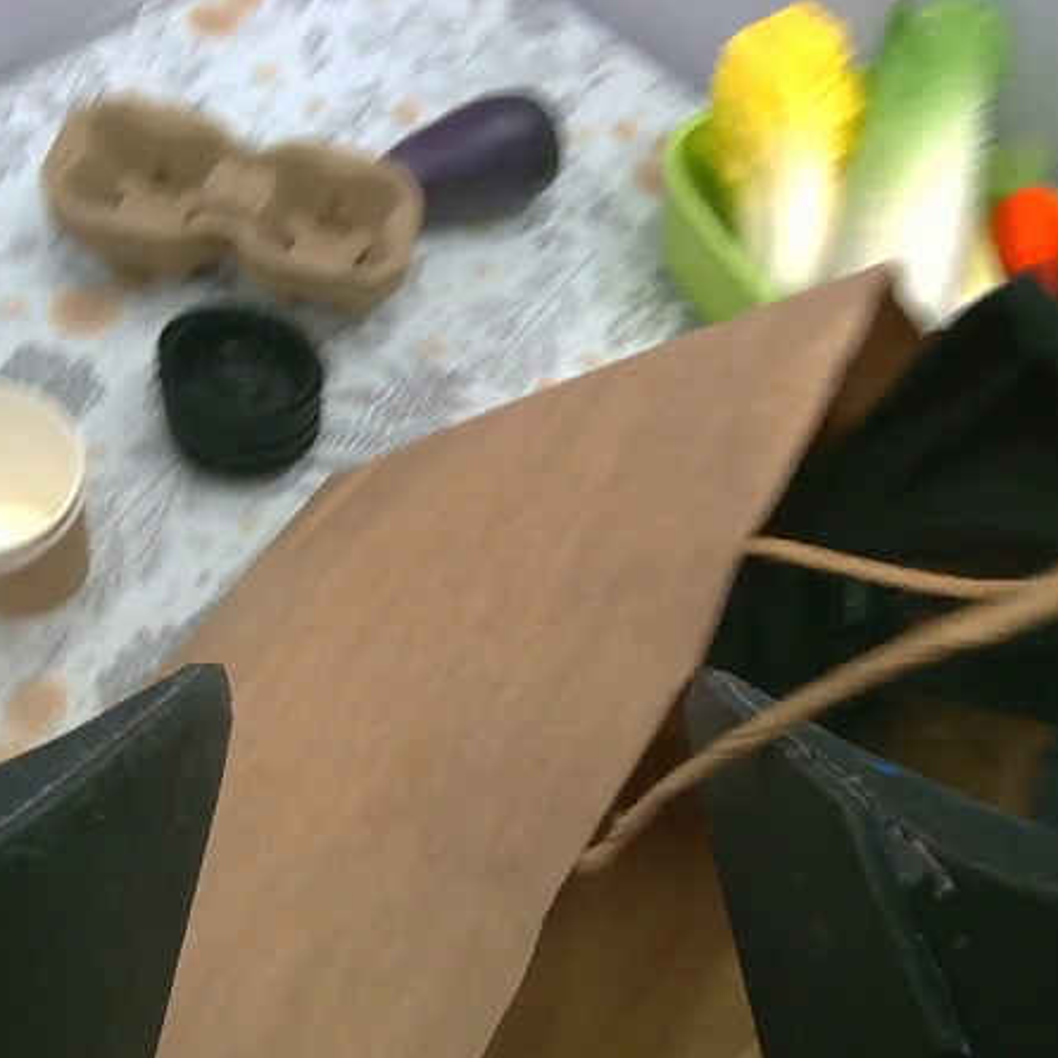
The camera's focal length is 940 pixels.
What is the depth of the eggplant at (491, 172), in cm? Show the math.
True size ≈ 7.4 cm
Edges: (457, 110), (513, 212)
Size in pixels = √((513 - 457)² + (212 - 110)²) = 116 px
Depth = focal length · true size / size in pixels = 940 · 7.4 / 116 = 60.0 cm
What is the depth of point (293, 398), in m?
0.51
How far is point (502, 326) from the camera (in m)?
0.62
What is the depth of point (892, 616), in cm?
26.4
